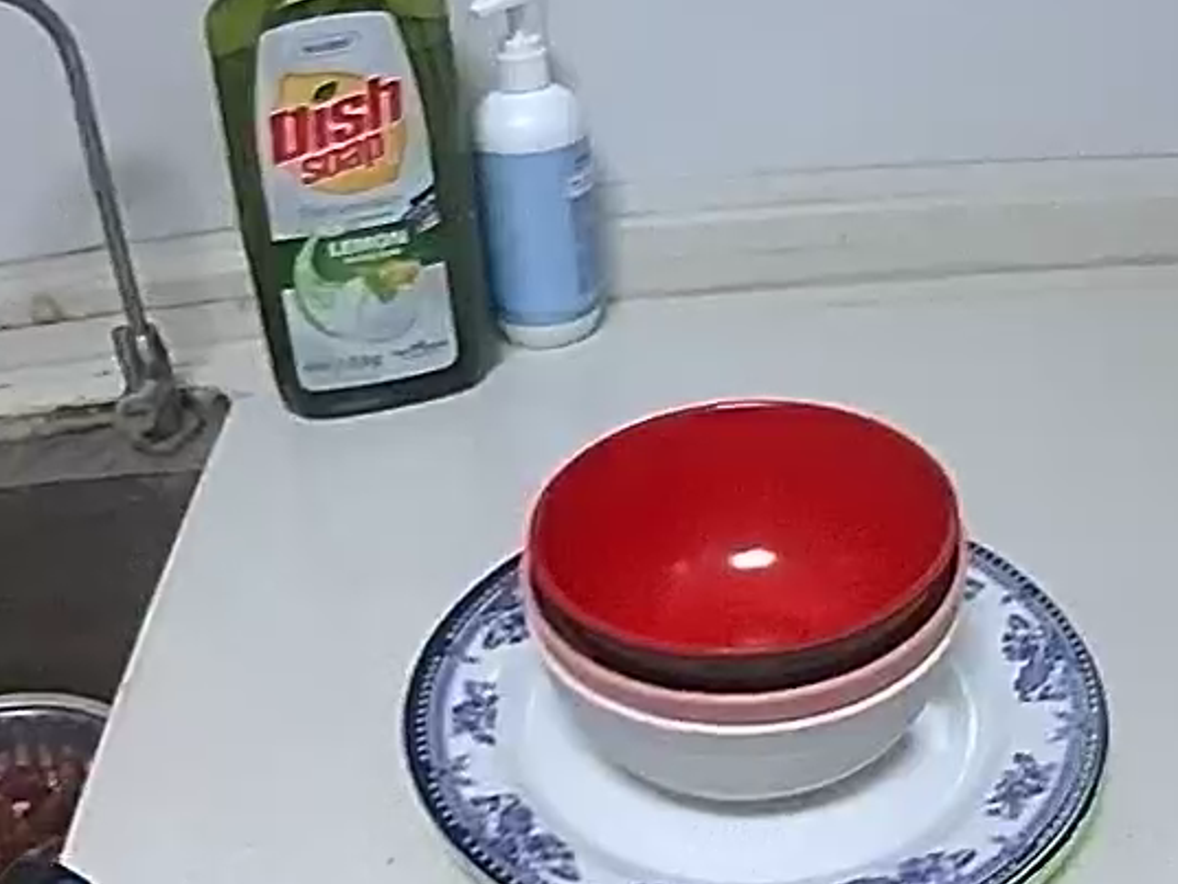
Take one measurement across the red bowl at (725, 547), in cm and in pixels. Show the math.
Actual size: about 11.9 cm
Edge pixels: (527, 546), (959, 546)
Size in the image = 959 - 527 = 432 px
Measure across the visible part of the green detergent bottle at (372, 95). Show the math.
Actual size: about 10.4 cm
Edge pixels: (221, 122), (455, 81)
Size in the image = sqrt((455 - 221)^2 + (122 - 81)^2) = 238 px
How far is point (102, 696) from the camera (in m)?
0.699
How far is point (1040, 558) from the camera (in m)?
0.503
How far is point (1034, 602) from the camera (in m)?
0.439
